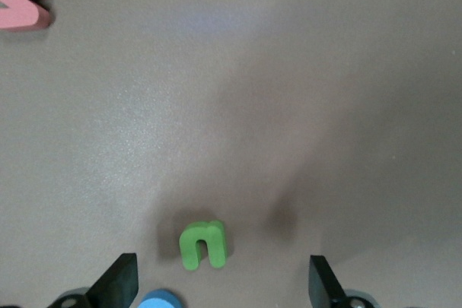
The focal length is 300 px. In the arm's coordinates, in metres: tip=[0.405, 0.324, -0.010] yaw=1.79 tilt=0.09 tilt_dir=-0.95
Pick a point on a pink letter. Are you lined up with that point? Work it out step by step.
Pink letter: pixel (23, 14)
Spot straight below the gripper: (226, 262)
Offset right in the image ~ -0.090 m
Offset up in the image ~ 0.130 m
Image right, in the arm's axes = (cos(yaw), sin(yaw)) = (cos(1.79), sin(1.79)) = (-0.217, 0.976)
Image up, in the arm's axes = (-sin(yaw), cos(yaw)) = (-0.976, -0.217)
Move = offset right * image right + offset up * image up = -0.090 * (-0.217, 0.976) + 0.130 * (-0.976, -0.217) = (-0.107, -0.116) m
New position = tip + move = (0.405, 0.324) + (-0.107, -0.116) = (0.298, 0.208) m
Length of the move = sqrt((-0.107)**2 + (-0.116)**2) = 0.158 m
Lined up (within 0.02 m)? 0.158 >= 0.02, so no
